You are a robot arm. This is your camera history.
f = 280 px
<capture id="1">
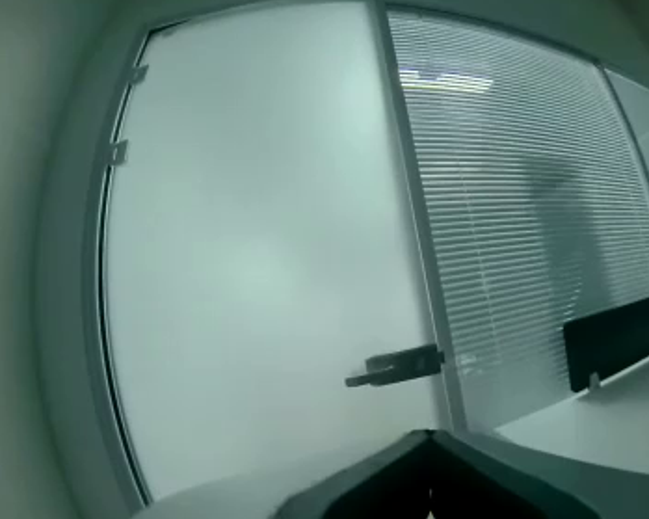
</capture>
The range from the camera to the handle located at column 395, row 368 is 573 millimetres.
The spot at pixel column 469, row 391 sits 626 millimetres from the camera.
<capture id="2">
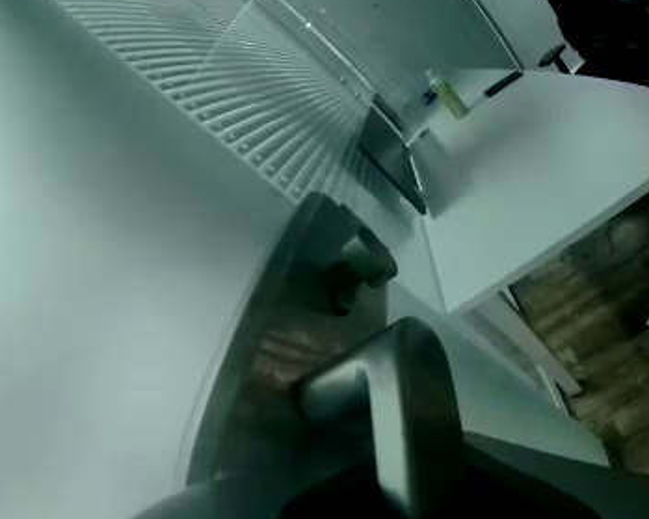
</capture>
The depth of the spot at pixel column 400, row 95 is 2142 millimetres.
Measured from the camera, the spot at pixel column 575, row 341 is 711 millimetres away.
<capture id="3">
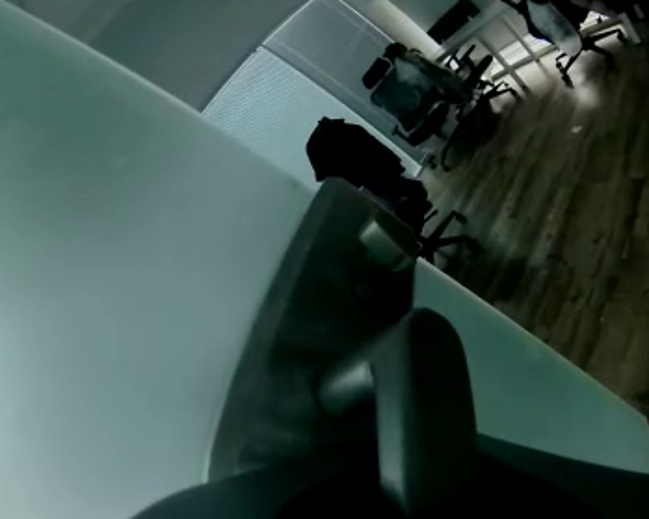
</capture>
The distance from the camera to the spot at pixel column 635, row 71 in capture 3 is 854 millimetres.
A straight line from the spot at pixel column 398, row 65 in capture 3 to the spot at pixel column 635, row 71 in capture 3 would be 1893 millimetres long.
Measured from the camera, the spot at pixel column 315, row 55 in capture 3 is 2802 millimetres away.
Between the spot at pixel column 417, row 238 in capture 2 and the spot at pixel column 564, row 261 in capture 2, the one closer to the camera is the spot at pixel column 417, row 238 in capture 2.
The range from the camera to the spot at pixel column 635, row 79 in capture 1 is 881 millimetres.
